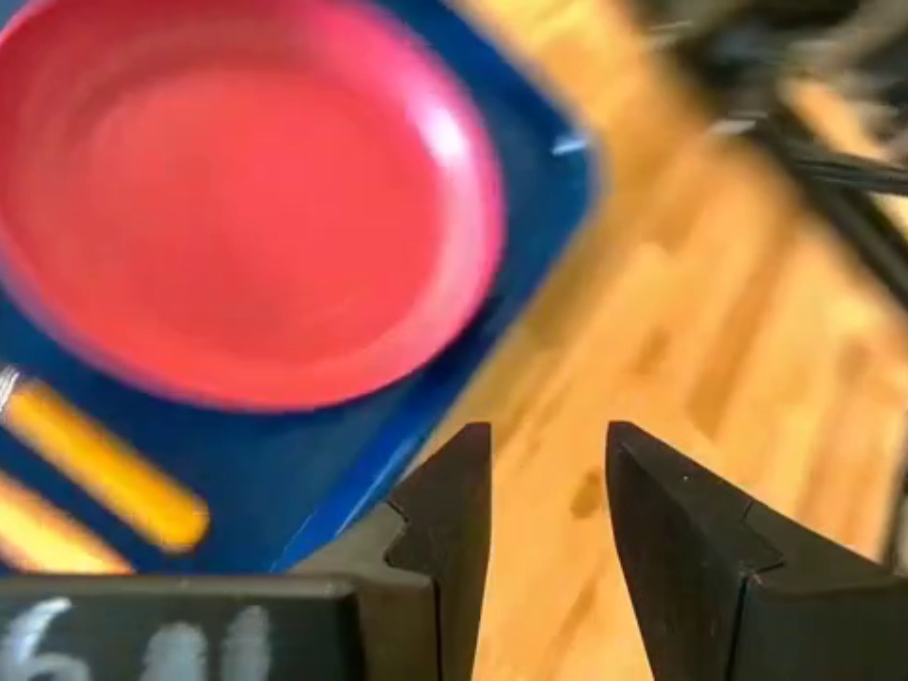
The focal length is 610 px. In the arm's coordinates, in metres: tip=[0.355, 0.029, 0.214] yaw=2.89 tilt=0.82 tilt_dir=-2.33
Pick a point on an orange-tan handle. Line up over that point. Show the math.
Orange-tan handle: at (0, 513)
Spot straight below the gripper: (306, 526)
Gap right in the image ≈ -0.121 m
Gap up in the image ≈ 0.001 m
Image right, in the arm's axes = (cos(yaw), sin(yaw)) = (cos(2.89), sin(2.89)) = (-0.969, 0.249)
Image up, in the arm's axes = (-sin(yaw), cos(yaw)) = (-0.249, -0.969)
Move = gap right · image right + gap up · image up = -0.121 · (-0.969, 0.249) + 0.001 · (-0.249, -0.969) = (0.117, -0.031) m
Target = tip + move = (0.355, 0.029) + (0.117, -0.031) = (0.472, -0.002) m
Length of the move = √(0.117² + (-0.031)²) = 0.121 m
Lined up before moving (within 0.02 m)? 0.121 ≥ 0.02, so no
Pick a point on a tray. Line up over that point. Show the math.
Tray: at (292, 471)
Spot straight below the gripper: (306, 526)
Gap right in the image ≈ -0.010 m
Gap up in the image ≈ 0.025 m
Image right, in the arm's axes = (cos(yaw), sin(yaw)) = (cos(2.89), sin(2.89)) = (-0.969, 0.249)
Image up, in the arm's axes = (-sin(yaw), cos(yaw)) = (-0.249, -0.969)
Move = gap right · image right + gap up · image up = -0.010 · (-0.969, 0.249) + 0.025 · (-0.249, -0.969) = (0.003, -0.027) m
Target = tip + move = (0.355, 0.029) + (0.003, -0.027) = (0.358, 0.002) m
Length of the move = √(0.003² + (-0.027)²) = 0.027 m
Lined up before moving (within 0.02 m)? 0.027 ≥ 0.02, so no
